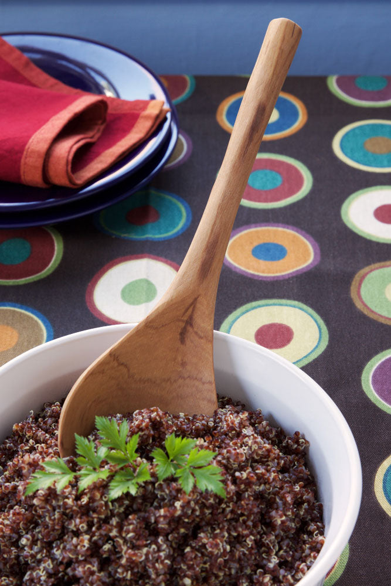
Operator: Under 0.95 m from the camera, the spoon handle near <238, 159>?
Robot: Yes
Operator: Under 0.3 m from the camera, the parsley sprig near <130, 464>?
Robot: No
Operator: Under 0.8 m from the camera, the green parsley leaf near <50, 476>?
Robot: Yes
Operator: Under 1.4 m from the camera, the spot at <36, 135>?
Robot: Yes
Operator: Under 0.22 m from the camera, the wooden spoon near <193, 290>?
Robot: No
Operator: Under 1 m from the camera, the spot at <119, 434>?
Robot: Yes
